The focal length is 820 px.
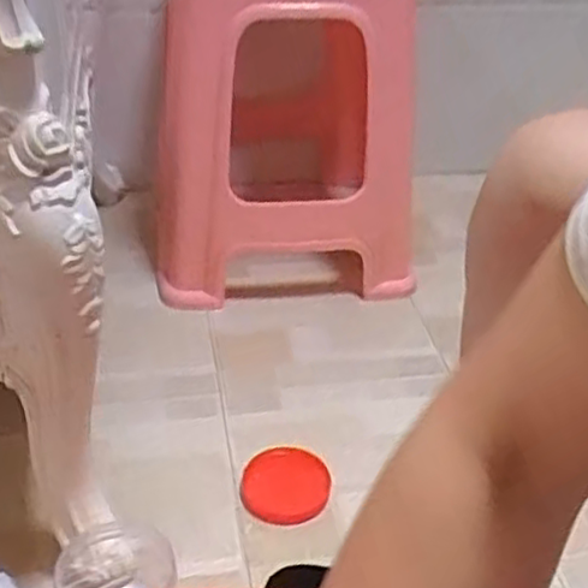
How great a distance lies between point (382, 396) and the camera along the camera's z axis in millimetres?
1037

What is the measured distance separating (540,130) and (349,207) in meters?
0.686

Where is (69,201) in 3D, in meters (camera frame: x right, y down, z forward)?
(-0.154, -0.063, 0.559)

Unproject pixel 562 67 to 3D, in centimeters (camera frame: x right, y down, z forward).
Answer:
(51.1, -43.1, 154.7)

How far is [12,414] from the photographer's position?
36.64 inches

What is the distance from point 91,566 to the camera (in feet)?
2.271

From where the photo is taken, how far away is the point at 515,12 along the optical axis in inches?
55.39

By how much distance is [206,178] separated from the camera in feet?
3.636

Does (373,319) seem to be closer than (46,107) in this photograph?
No

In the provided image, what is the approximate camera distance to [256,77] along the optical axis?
3.701ft

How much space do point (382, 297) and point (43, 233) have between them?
0.719 m

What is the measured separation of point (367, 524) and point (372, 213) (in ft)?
2.718

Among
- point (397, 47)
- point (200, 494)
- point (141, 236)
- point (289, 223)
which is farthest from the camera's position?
point (141, 236)

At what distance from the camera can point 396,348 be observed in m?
1.115

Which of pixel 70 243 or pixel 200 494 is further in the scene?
pixel 200 494

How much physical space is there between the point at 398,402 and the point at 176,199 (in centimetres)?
40.4

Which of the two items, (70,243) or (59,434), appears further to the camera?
(59,434)

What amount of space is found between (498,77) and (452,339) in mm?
585

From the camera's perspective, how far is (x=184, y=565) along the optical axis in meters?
0.800

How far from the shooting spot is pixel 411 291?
1.231 meters

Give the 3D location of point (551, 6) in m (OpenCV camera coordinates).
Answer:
(0.465, -0.519, 1.465)

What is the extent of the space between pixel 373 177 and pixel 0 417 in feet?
1.850

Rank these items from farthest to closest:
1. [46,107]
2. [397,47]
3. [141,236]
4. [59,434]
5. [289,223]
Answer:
1. [141,236]
2. [289,223]
3. [397,47]
4. [59,434]
5. [46,107]
